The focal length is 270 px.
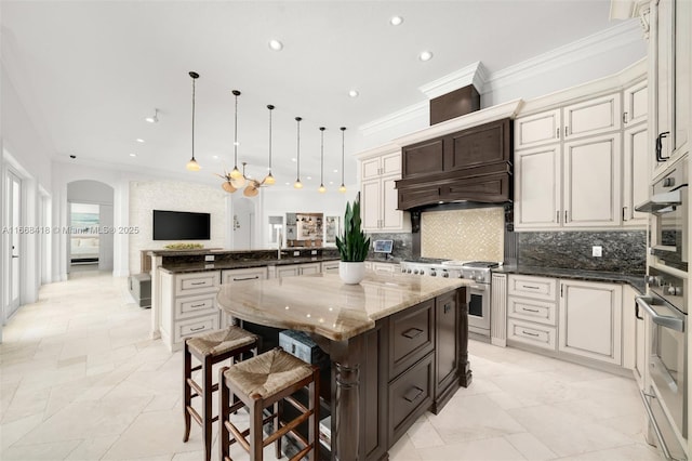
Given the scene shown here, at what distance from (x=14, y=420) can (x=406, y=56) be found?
4.45 m

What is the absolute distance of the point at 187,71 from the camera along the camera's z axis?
10.8ft

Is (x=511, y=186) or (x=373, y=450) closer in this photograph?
(x=373, y=450)

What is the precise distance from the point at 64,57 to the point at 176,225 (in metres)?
6.23

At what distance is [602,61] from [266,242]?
31.8 ft

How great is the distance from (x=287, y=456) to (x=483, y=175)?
10.4 feet

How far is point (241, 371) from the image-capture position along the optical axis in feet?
3.91

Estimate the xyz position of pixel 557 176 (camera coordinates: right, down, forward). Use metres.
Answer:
(2.23, -0.56, 2.83)

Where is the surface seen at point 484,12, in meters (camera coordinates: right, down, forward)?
(1.23, -1.93, 2.38)

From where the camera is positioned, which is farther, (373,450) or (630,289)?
(630,289)

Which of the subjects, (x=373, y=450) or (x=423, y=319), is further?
(x=423, y=319)

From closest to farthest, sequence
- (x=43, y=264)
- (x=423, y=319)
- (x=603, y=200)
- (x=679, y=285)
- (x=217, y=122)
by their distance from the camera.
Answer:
1. (x=679, y=285)
2. (x=423, y=319)
3. (x=603, y=200)
4. (x=217, y=122)
5. (x=43, y=264)

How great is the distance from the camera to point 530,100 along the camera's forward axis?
294 centimetres

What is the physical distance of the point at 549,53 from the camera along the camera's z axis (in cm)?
295

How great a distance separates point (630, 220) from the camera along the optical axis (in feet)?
8.02

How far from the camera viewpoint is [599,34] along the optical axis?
267cm

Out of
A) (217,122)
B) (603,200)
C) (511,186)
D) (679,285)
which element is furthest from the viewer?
(217,122)

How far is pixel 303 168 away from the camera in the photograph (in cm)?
810

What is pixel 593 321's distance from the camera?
94.3 inches

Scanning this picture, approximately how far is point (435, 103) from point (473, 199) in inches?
56.6

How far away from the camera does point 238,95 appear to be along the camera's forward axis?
384cm

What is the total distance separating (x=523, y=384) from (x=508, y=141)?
244 cm

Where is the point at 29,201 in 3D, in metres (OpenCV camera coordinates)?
(-5.45, -0.49, 4.62)
